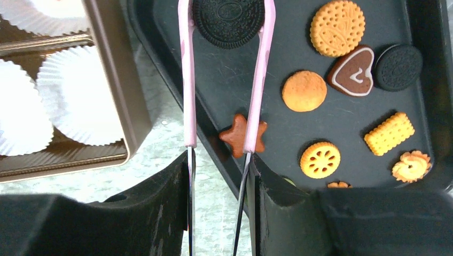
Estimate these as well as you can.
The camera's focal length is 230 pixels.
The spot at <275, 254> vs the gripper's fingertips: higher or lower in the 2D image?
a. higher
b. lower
b
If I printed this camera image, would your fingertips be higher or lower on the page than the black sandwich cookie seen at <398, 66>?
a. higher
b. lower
b
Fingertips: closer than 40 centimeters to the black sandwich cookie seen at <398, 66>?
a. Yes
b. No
a
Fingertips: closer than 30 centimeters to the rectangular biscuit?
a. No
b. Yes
b
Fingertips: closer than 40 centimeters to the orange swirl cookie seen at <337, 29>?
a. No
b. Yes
b
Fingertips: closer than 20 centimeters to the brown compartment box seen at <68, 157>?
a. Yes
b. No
a
